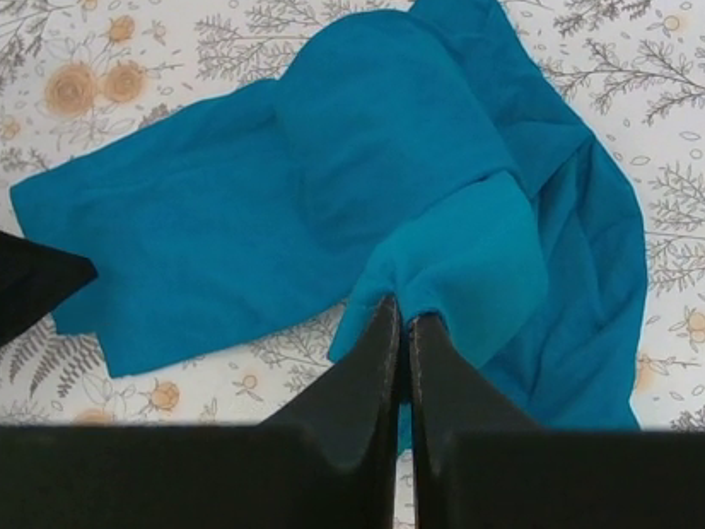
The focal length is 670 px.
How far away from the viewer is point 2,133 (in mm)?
488

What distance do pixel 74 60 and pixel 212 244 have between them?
17.3cm

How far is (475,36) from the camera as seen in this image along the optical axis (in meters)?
0.391

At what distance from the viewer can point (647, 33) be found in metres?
0.380

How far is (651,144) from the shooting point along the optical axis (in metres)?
0.376

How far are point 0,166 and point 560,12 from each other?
39.4cm

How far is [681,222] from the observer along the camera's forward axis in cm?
36.8

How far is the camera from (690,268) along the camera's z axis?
14.41 inches

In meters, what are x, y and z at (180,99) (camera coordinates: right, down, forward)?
(-0.115, -0.111, 0.455)

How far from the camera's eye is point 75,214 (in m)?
0.464

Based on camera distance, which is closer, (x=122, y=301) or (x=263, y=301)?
(x=263, y=301)

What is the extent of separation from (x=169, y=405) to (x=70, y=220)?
141 mm

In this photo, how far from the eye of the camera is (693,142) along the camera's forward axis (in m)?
0.369

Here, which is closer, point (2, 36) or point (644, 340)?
point (644, 340)

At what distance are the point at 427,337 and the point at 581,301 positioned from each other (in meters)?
0.266

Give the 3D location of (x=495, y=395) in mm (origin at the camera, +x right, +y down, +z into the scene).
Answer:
(20, 18, 91)

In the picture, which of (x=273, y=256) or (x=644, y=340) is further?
(x=273, y=256)

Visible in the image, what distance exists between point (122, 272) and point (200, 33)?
0.168 metres

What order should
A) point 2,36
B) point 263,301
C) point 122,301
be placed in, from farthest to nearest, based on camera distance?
point 2,36 → point 122,301 → point 263,301

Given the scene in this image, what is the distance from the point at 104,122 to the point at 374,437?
0.442m

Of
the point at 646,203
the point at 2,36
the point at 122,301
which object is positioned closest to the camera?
the point at 646,203

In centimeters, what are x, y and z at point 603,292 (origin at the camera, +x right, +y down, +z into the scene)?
(13.8, 1.6, 36.0)

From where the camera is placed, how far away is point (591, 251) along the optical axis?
36.4 centimetres
